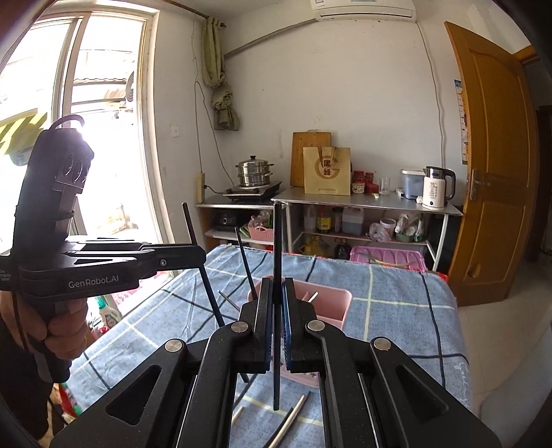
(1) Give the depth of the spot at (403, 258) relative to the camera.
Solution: 48.4 in
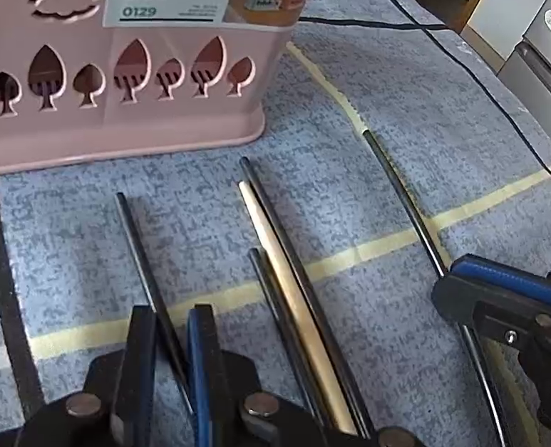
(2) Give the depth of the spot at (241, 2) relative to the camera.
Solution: 4.9 in
